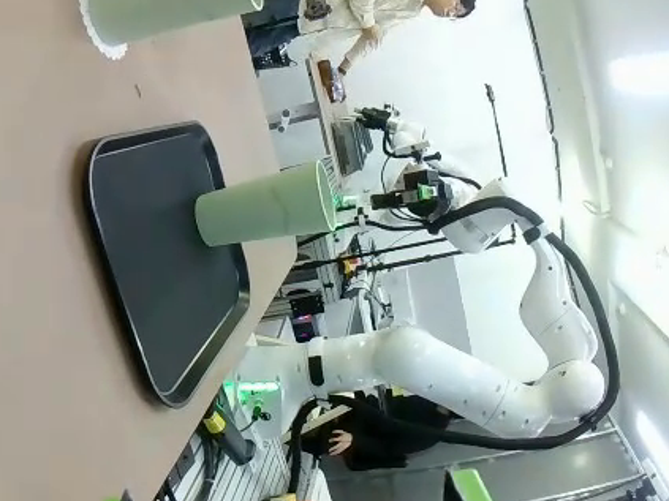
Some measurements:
Q1. Depth to the point at (498, 288), please. Roughly is fine. Tell me briefly.
A1. 3.5 m.

Q2. what depth is the point at (636, 59) at
Roughly is fine. Tell me briefly.
A2. Somewhere near 3.0 m.

Q3. Determine the distance from the point at (400, 312) to the point at (655, 383). Roughly is fine. Tell me briefly.
A3. Straight line: 2.0 m.

Q4. If I drew a straight line from the point at (257, 419) to the point at (638, 18), how long would it be? Roughly is fine. Tell me briefly.
A4. Close to 3.1 m.

Q5. Can you tell how far the point at (638, 18) is from the camera? Roughly is fine. Tell me briefly.
A5. About 2.8 m.

Q6. What's the front-to-back distance from the point at (400, 312) to the point at (655, 383), relative to the camera? Roughly is fine. Tell me briefly.
A6. 0.6 m behind.

Q7. Can you estimate how far the point at (380, 119) is from the point at (636, 59)? Roughly is fine. Tell me briefly.
A7. 1.7 m

Q8. Which is the more distant of the point at (380, 119) and the point at (257, 419)? Tell me briefly.
A8. The point at (380, 119) is further.

